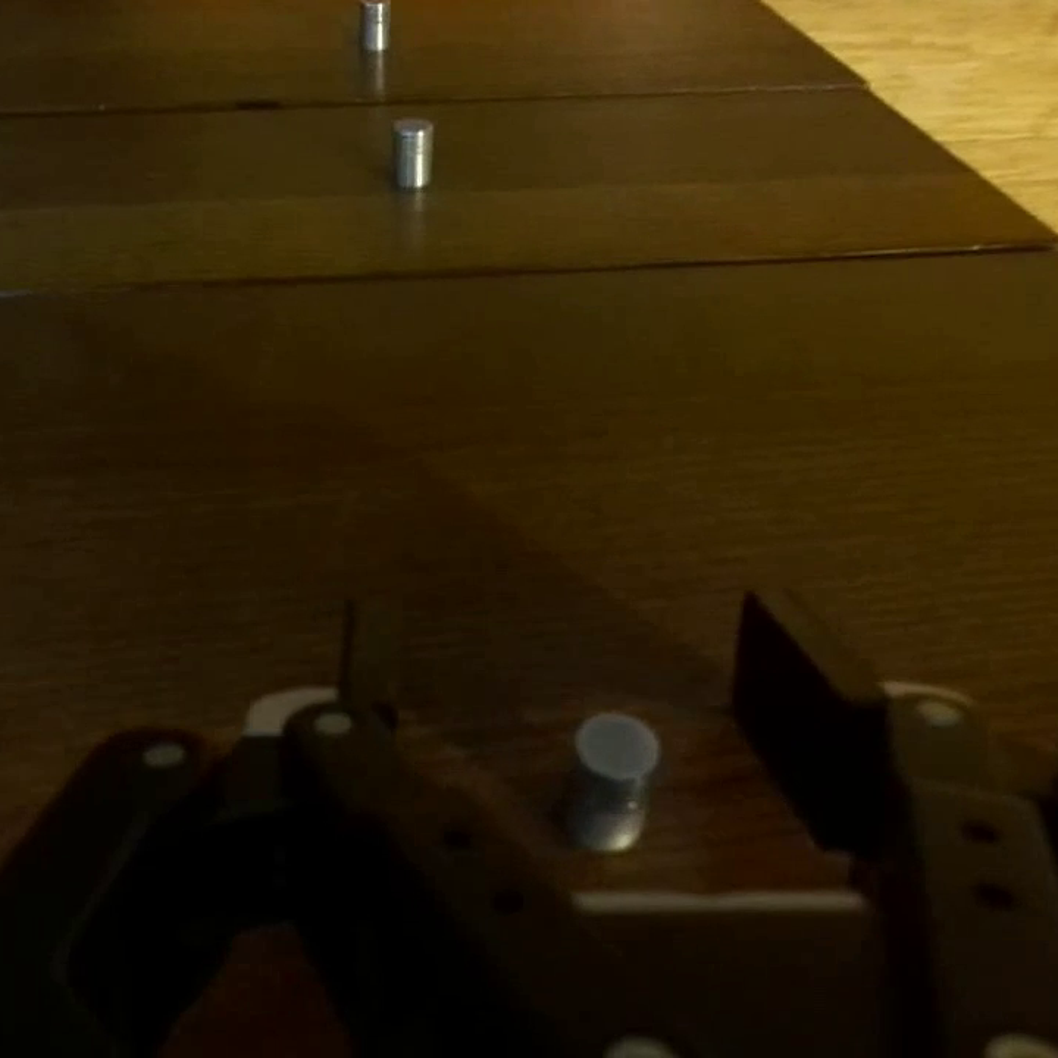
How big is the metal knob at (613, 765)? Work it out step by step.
Real size ≈ 1.9 cm
Opposite edges: (598, 849), (623, 715)
Apparent size = √((623 − 598)² + (849 − 715)²) = 136 px
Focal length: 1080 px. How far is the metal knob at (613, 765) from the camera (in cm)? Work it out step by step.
Distance = focal length × real size ÷ apparent size = 1080 × 1.9 ÷ 136 = 15.1 cm
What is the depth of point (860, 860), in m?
0.131
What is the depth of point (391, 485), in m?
0.214
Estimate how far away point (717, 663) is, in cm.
17.9
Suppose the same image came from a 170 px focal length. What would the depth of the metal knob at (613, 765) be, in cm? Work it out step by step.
Distance = focal length × real size ÷ apparent size = 170 × 1.9 ÷ 136 = 2.4 cm
